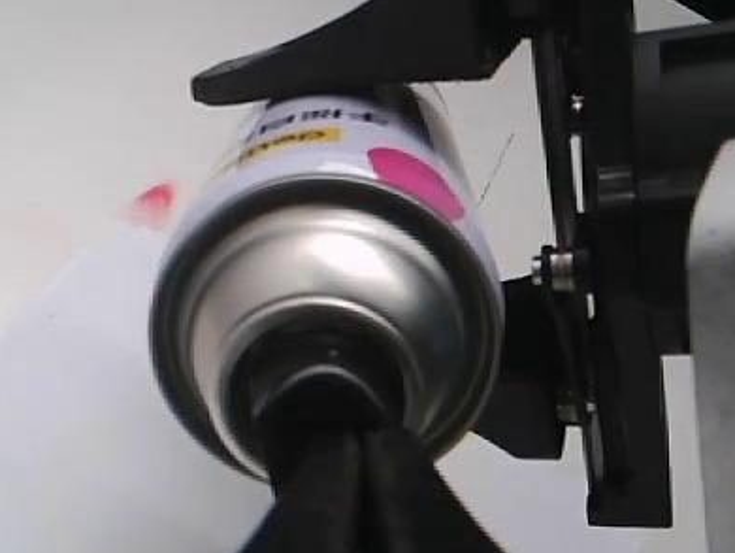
**camera to point (530, 310) distance pls
In inches, please. Roughly is fine. Use a full sentence.**
The scene depth at point (530, 310) is 8 in.

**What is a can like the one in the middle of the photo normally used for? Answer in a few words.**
Holding and spraying its contents

**How far from point (300, 57) is point (464, 340)? In inches, please. Roughly is fine. Use a full sentence.**
Between point (464, 340) and point (300, 57), the distance is 3 in.

**What's the depth of the silver can seen at (321, 255) in this frame? In inches, please. Roughly is fine. Use a full sentence.**
The depth of the silver can seen at (321, 255) is 5 in.

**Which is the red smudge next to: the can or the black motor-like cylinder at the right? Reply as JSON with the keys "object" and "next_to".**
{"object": "red smudge", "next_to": "can"}

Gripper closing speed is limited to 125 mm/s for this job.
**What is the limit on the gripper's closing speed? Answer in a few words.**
125 mm/s

**Is the spot seen at (302, 385) less than 2.9 in away from where the picture was taken?**
no

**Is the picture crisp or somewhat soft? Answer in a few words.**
Somewhat soft and grainy

